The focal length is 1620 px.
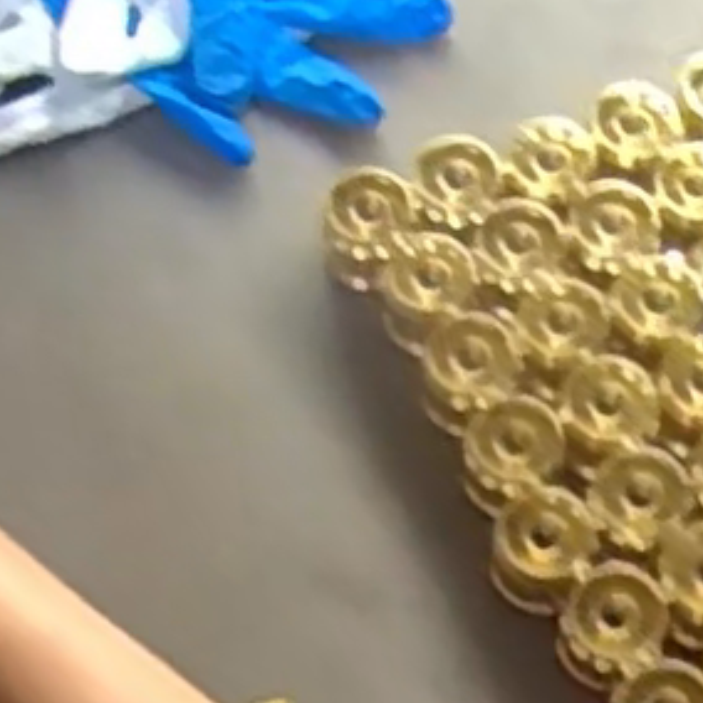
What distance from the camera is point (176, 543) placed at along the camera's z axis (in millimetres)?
541

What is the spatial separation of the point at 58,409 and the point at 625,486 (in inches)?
7.71

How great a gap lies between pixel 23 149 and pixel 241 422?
0.415 feet

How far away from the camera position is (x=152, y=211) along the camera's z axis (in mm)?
558

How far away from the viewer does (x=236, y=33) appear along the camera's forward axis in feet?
1.92

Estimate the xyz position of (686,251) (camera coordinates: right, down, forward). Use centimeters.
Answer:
(11.0, -3.3, 52.4)

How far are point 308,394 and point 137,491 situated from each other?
66mm

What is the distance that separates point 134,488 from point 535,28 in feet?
0.72

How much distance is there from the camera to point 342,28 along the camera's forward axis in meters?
0.59

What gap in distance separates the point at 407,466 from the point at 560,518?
6.0cm

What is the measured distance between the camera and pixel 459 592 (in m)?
0.52

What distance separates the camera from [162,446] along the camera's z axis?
21.45 inches

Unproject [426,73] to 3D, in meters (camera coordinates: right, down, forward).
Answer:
(0.027, -0.101, 0.585)

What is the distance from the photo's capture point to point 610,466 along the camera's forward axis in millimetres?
494

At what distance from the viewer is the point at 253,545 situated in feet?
1.76

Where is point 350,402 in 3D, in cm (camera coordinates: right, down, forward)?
(0.0, 1.7, 53.5)

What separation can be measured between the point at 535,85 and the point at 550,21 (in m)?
0.03

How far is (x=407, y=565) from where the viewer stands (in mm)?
522
